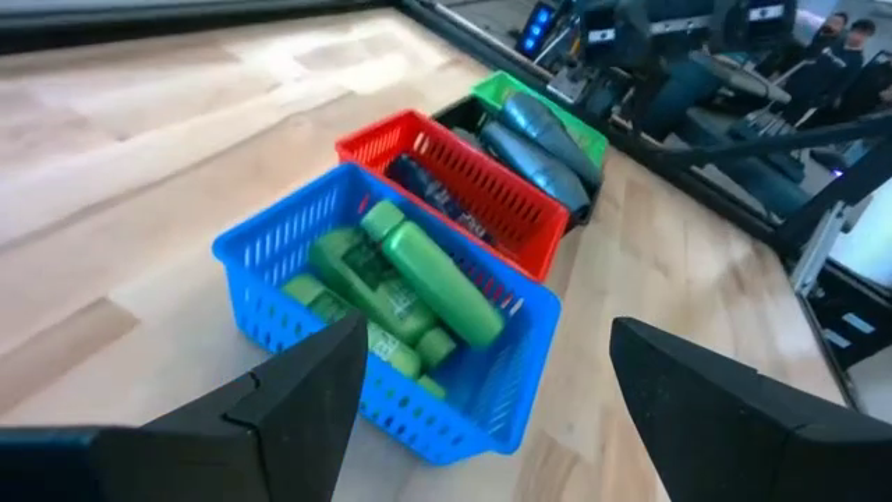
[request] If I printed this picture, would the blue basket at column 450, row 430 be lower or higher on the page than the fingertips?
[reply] Lower
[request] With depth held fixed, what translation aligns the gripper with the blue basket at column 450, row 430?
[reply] Left: 0 inches; down: 5 inches
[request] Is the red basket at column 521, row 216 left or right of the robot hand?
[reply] Right
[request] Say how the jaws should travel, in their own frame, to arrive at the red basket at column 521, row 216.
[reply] Right: 3 inches; down: 3 inches; forward: 14 inches
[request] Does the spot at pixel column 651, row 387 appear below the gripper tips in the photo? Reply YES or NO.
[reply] YES
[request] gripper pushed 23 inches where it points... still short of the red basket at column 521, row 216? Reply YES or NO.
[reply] NO
